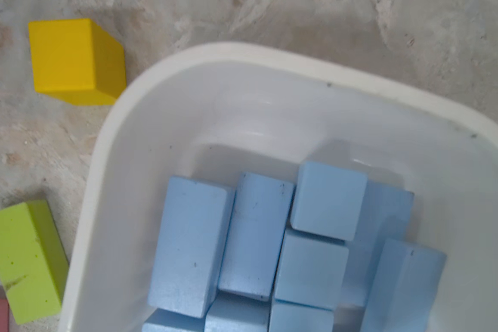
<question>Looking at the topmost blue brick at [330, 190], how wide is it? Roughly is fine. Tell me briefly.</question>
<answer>Maybe 0.03 meters.</answer>
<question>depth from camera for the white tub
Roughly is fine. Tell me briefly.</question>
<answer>Roughly 0.14 meters.</answer>
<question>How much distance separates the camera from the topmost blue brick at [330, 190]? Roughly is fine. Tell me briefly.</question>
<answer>The camera is 0.14 meters from the topmost blue brick at [330, 190].</answer>
